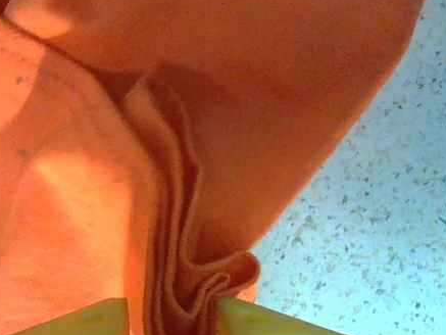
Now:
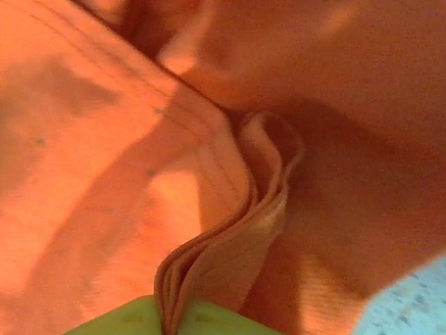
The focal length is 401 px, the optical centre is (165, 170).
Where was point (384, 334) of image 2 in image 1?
[284, 256]
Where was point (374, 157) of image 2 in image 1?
[263, 96]
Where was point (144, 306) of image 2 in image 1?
on the gripper
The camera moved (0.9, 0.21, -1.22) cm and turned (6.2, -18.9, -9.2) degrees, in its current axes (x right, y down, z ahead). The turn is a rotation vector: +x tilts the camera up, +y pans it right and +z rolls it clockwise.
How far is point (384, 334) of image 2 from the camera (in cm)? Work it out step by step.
Match in image 1: (284, 256)
Lens distortion: small
Without the rotation = (284, 256) rotated by (-6.2, 18.9, 9.2) degrees = (434, 356)
Parallax in x = 434 - 384 = 50 px
Pixels from centre = 434 - 165 = 269 px
Depth = (focal length * move right - pixels from centre * move ahead) / parallax = (401 * 0.9 - 269 * (-1.22)) / 50 = (360.9 - (-328.18)) / 50 = 689.08 / 50 = 13.8 cm
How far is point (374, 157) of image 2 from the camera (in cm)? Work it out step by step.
Match in image 1: (263, 96)
Lens distortion: small
Without the rotation = (263, 96) rotated by (-6.2, 18.9, 9.2) degrees = (428, 163)
Parallax in x = 428 - 374 = 54 px
Pixels from centre = 428 - 165 = 263 px
Depth = (focal length * move right - pixels from centre * move ahead) / parallax = (401 * 0.9 - 263 * (-1.22)) / 54 = (360.9 - (-320.86)) / 54 = 681.76 / 54 = 12.6 cm
